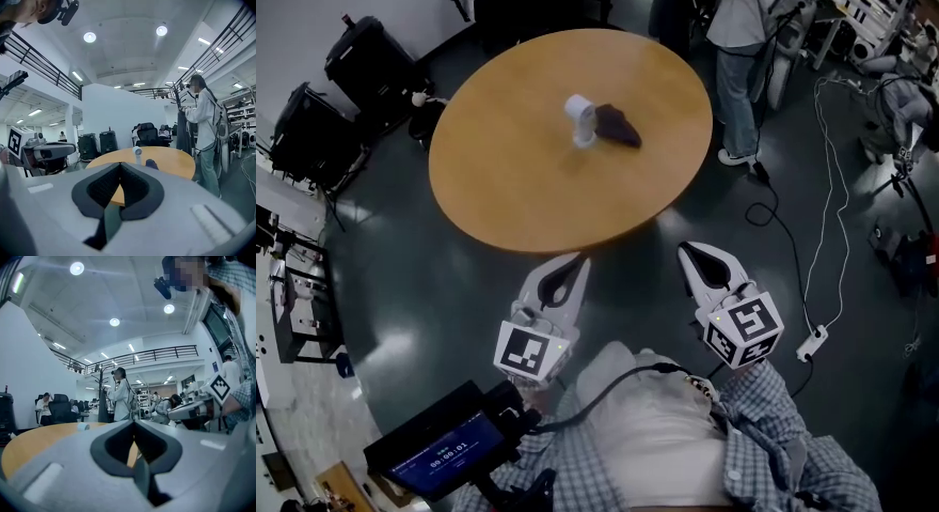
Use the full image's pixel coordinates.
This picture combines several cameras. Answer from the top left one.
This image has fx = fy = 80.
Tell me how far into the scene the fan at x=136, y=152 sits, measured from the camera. 0.49 meters
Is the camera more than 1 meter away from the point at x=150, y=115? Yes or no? Yes
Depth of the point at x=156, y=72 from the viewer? 4.87 meters
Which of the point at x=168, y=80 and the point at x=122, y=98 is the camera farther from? The point at x=168, y=80
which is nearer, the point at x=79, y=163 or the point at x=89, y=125 The point at x=79, y=163
